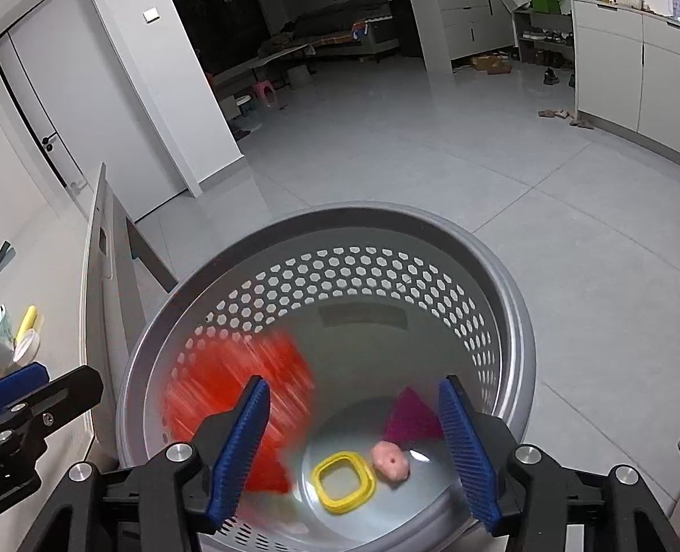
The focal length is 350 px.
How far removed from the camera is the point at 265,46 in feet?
18.629

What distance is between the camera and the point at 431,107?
7.478ft

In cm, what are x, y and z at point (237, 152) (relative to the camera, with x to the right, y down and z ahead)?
(-72.0, -87.6, 230.8)

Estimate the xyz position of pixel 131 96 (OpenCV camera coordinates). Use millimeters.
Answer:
(-1422, -1251, 1880)

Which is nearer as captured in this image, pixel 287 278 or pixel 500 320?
pixel 500 320

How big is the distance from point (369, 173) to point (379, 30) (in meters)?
3.049

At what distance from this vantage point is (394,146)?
1945 mm

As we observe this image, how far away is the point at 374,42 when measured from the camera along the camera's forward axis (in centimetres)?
360.6

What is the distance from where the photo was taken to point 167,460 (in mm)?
67

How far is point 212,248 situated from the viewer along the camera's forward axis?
1719mm

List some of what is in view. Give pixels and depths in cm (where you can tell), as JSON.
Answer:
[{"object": "grey perforated basket", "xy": [352, 212], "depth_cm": 27.2}, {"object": "magenta scrap", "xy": [412, 410], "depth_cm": 37.5}, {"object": "red plastic bag", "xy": [236, 387]}, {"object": "yellow ring", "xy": [343, 492]}, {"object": "pink pig toy", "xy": [390, 462], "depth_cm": 33.2}]

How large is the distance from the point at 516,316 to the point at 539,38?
12.476 ft

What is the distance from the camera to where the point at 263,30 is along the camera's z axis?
5617 millimetres

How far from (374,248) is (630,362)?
0.944 m

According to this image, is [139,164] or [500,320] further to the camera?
[139,164]

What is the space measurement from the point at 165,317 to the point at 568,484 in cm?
27.2

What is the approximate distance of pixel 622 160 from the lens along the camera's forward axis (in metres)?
1.339
